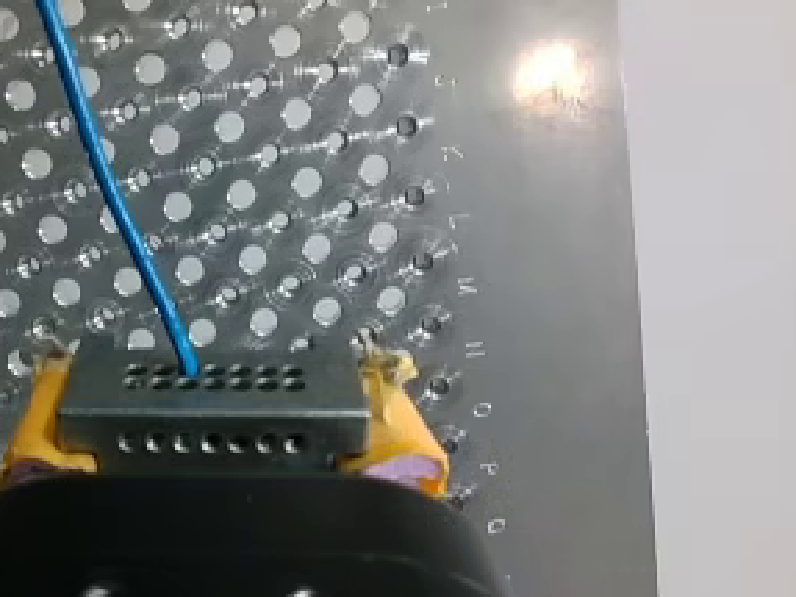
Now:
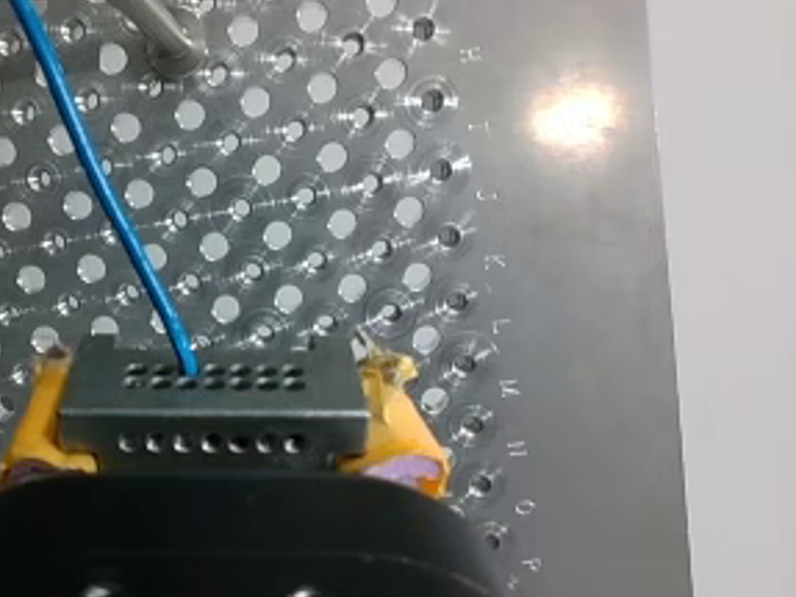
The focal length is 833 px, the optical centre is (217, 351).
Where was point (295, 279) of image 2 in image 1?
[259, 239]
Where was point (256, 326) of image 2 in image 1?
[221, 287]
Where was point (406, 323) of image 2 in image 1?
[371, 283]
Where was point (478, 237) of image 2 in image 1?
[444, 196]
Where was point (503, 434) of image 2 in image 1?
[469, 397]
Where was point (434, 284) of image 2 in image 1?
[399, 243]
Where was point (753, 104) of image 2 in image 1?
[719, 62]
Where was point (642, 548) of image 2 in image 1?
[608, 512]
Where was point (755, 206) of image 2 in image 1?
[722, 166]
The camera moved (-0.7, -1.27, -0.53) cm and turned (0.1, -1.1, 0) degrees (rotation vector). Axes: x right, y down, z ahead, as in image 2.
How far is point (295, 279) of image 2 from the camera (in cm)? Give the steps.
In image 1: (259, 239)
Lens distortion: small
With the camera's turn undone = (259, 239) rotated by (-0.1, 1.1, 0) degrees = (275, 240)
Shift in y = 240 − 279 = -39 px
Pixels from centre = 240 − 351 = -111 px
Depth = (focal length × move down − pixels from centre × move ahead) / shift = (833 × (-1.27) − (-111) × (-0.53)) / (-39) = (-1057.91 − 58.83) / (-39) = -1116.74 / (-39) = 28.6 cm
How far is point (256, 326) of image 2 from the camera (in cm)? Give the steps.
In image 1: (221, 287)
Lens distortion: small
With the camera's turn undone = (221, 287) rotated by (-0.1, 1.1, 0) degrees = (237, 288)
Shift in y = 288 − 326 = -38 px
Pixels from centre = 288 − 351 = -63 px
Depth = (focal length × move down − pixels from centre × move ahead) / shift = (833 × (-1.27) − (-63) × (-0.53)) / (-38) = (-1057.91 − 33.39) / (-38) = -1091.3 / (-38) = 28.7 cm
